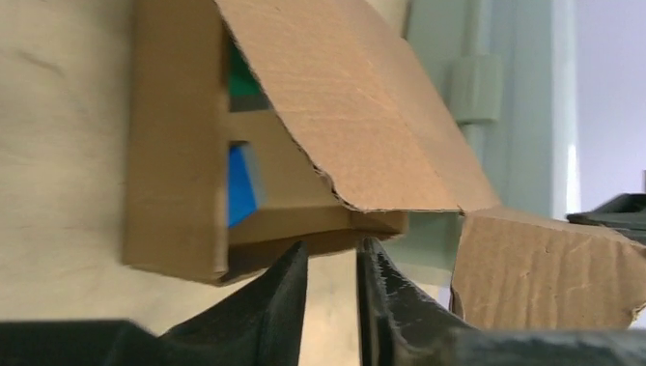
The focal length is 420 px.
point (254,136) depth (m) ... 0.292
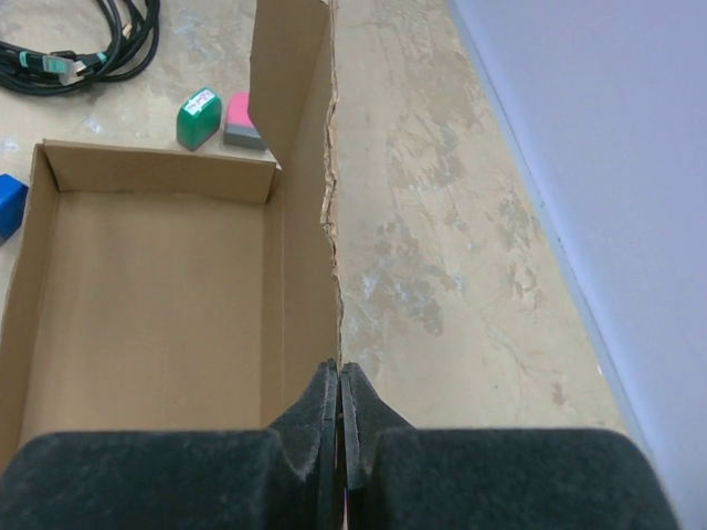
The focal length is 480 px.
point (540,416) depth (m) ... 0.496
